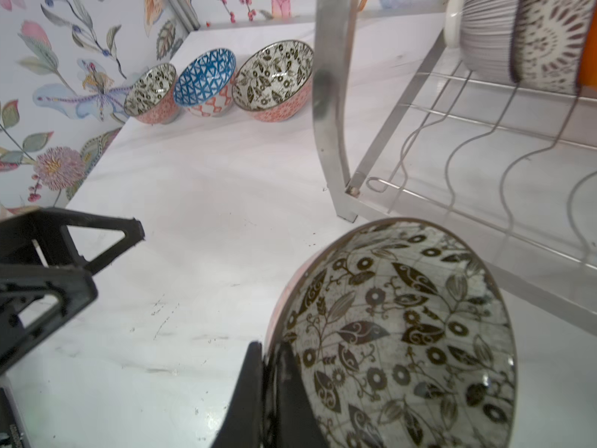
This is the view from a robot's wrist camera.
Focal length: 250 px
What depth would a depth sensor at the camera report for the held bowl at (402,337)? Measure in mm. 152
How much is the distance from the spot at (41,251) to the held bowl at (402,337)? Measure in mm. 267
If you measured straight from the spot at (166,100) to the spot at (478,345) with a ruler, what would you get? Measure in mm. 472
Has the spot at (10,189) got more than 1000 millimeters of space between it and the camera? no
